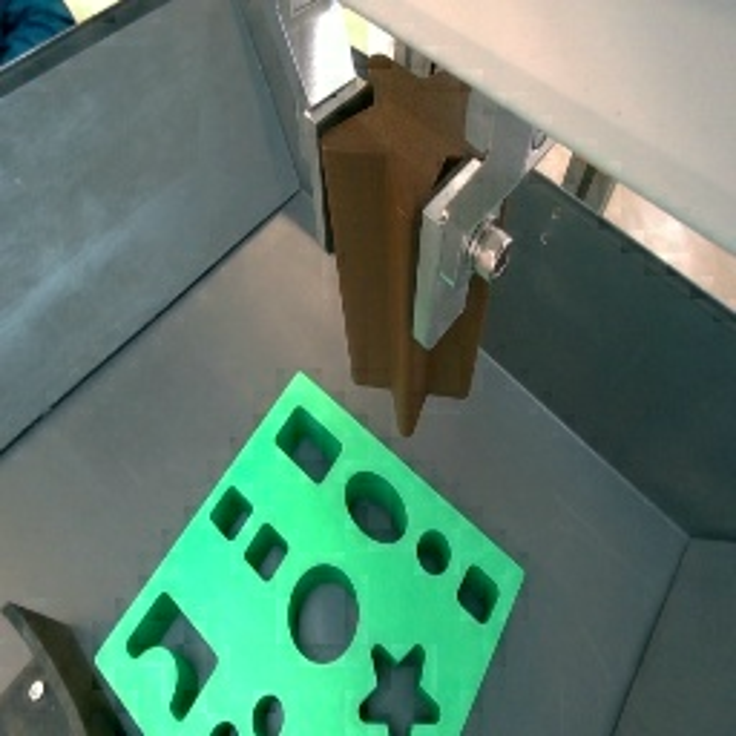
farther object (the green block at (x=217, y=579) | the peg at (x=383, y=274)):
The green block.
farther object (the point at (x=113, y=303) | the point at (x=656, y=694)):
The point at (x=113, y=303).
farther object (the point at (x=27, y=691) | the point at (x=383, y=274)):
The point at (x=27, y=691).
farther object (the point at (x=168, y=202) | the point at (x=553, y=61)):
The point at (x=168, y=202).
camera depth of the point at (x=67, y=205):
43.8 cm.
